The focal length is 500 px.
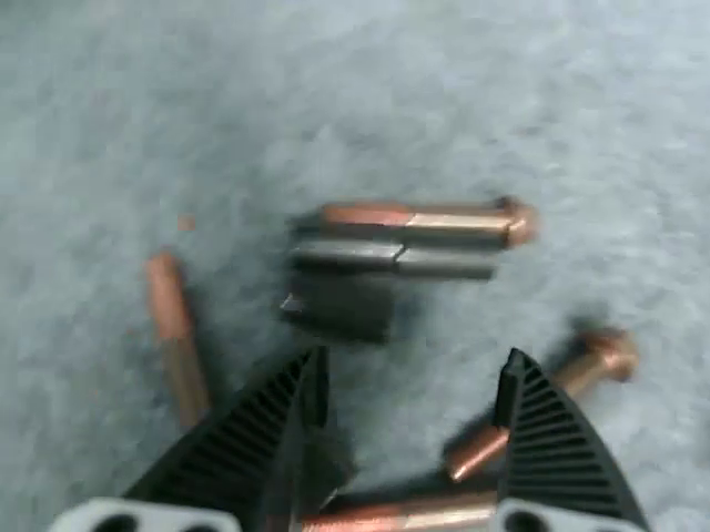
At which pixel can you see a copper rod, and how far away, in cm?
(388, 515), 13.6 cm

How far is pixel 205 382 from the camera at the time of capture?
14.7 cm

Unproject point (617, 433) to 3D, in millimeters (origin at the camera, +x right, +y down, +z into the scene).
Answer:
(80, 54, 161)

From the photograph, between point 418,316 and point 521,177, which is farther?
point 521,177

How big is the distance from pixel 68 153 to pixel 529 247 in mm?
164

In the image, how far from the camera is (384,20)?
8.51 inches

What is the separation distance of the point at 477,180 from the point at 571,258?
0.045m

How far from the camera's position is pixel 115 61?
0.187 meters

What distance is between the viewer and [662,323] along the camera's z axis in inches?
7.06

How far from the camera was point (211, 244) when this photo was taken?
0.165 meters

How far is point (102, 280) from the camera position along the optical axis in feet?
0.507

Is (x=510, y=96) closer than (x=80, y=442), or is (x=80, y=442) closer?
(x=80, y=442)

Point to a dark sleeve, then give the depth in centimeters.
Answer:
(388, 265), 16.0 centimeters

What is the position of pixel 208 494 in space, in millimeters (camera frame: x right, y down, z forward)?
(-25, 35, 78)

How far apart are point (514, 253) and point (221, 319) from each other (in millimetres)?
104

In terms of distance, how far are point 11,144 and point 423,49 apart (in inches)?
6.24

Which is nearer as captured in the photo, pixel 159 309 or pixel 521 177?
pixel 159 309

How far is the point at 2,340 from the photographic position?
0.144 metres

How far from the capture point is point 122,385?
0.144 m
